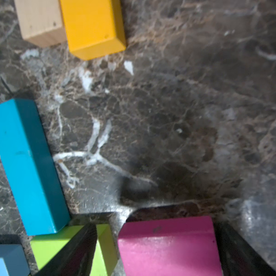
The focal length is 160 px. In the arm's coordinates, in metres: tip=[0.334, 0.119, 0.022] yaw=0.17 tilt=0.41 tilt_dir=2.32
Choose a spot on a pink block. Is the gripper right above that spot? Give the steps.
Pink block: at (167, 246)
Going straight down, the gripper lands at: (155, 230)
Offset right in the picture ≈ 0.009 m
Offset up in the picture ≈ -0.003 m
Picture right, in the arm's axes = (cos(yaw), sin(yaw)) = (cos(0.17), sin(0.17)) = (0.986, 0.169)
Picture up, in the arm's axes = (-sin(yaw), cos(yaw)) = (-0.169, 0.986)
Move = offset right * picture right + offset up * picture up = 0.009 * (0.986, 0.169) + (-0.003) * (-0.169, 0.986) = (0.009, -0.001) m
Target = tip + move = (0.334, 0.119) + (0.009, -0.001) = (0.343, 0.118) m
Length of the move = sqrt(0.009^2 + (-0.001)^2) = 0.009 m
Lined up (within 0.02 m)? 0.009 < 0.02, so yes
